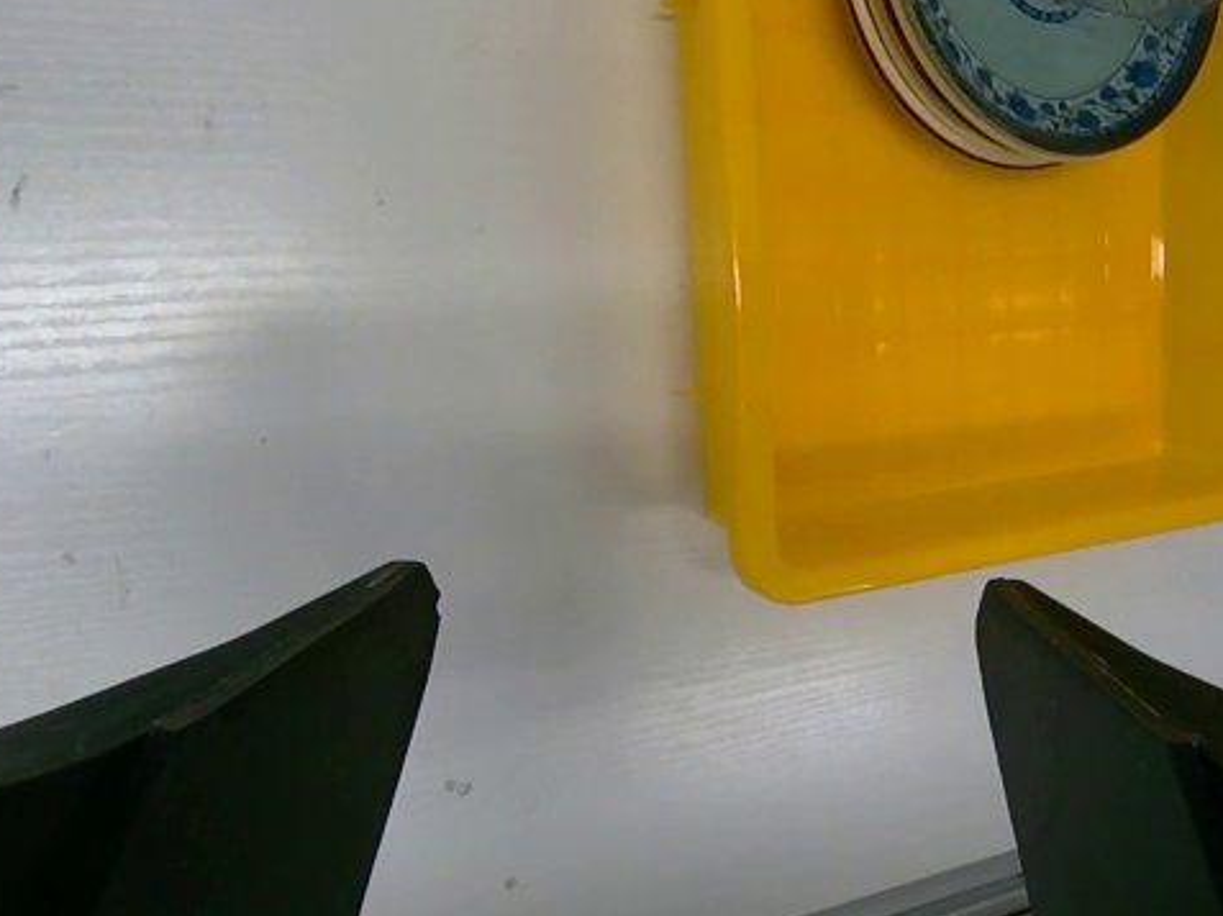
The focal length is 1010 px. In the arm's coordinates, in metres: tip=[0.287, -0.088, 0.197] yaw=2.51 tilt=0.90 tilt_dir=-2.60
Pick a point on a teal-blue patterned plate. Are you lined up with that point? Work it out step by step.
Teal-blue patterned plate: at (1031, 14)
Spot straight below the gripper: (463, 488)
Gap right in the picture ≈ 0.184 m
Gap up in the picture ≈ 0.160 m
Picture right, in the arm's axes = (cos(yaw), sin(yaw)) = (cos(2.51), sin(2.51)) = (-0.807, 0.590)
Picture up, in the arm's axes = (-sin(yaw), cos(yaw)) = (-0.590, -0.807)
Move = gap right * picture right + gap up * picture up = 0.184 * (-0.807, 0.590) + 0.160 * (-0.590, -0.807) = (-0.243, -0.021) m
Goal = tip + move = (0.287, -0.088) + (-0.243, -0.021) = (0.044, -0.109) m
Length of the move = sqrt((-0.243)^2 + (-0.021)^2) = 0.244 m
Lined up (within 0.02 m)? 0.244 >= 0.02, so no
